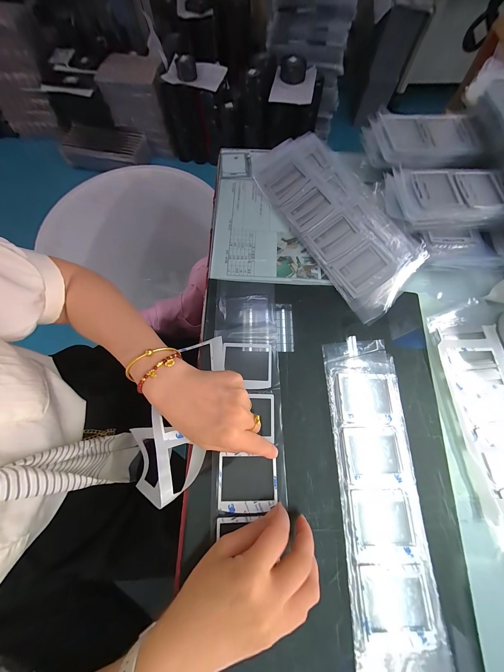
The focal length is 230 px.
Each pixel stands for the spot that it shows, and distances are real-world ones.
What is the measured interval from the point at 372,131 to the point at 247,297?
0.390 metres

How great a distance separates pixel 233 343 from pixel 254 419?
113 mm

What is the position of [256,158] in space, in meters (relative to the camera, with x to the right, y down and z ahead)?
(0.008, -0.345, 0.451)

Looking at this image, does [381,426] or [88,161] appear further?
[88,161]

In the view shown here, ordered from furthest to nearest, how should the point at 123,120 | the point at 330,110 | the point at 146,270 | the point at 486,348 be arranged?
the point at 330,110 → the point at 123,120 → the point at 146,270 → the point at 486,348

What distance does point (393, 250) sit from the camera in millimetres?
341

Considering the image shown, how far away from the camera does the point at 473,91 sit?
417mm

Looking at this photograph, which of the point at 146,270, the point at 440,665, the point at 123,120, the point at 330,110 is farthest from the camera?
the point at 330,110

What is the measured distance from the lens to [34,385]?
242 millimetres

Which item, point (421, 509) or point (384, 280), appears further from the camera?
point (384, 280)

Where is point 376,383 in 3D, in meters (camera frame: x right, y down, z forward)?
(0.162, 0.062, 0.303)

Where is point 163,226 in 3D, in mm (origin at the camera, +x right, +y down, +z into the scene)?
(-333, -412, 873)

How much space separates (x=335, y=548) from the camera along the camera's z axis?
0.247 metres

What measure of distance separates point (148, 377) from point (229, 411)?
3.47 inches

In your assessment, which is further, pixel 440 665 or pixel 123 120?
pixel 123 120

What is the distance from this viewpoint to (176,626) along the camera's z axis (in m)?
0.186

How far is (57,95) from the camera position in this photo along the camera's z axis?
4.820 feet

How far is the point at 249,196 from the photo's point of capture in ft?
1.374

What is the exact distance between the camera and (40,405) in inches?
9.63

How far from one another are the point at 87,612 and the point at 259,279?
734mm

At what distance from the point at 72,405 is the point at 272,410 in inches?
10.89

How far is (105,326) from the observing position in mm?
283

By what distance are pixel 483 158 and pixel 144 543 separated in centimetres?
87.2
